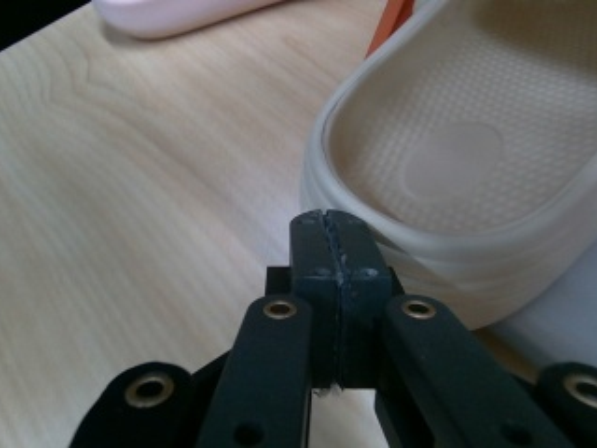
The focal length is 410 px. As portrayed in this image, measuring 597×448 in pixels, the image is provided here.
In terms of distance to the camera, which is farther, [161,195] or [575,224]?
[161,195]

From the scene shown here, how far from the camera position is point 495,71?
0.529 ft

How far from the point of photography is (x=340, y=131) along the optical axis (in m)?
0.12

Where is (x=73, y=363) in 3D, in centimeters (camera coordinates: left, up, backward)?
(8.9, -5.5, -15.8)

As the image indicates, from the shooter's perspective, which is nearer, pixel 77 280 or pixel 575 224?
pixel 575 224

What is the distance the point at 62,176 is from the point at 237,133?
0.10 metres

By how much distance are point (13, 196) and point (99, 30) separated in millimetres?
146

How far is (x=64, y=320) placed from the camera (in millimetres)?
169

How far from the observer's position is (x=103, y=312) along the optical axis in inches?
6.61

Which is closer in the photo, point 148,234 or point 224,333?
point 224,333

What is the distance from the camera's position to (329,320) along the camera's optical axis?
8.1 cm

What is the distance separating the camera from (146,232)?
7.35 inches

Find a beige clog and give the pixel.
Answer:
[493,159]

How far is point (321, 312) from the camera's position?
0.08 m

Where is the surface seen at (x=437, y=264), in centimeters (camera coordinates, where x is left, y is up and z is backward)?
(-3.1, -0.9, -9.2)

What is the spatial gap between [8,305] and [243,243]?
109 mm

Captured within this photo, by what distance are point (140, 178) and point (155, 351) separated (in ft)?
0.30

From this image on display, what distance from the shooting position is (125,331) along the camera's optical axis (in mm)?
162
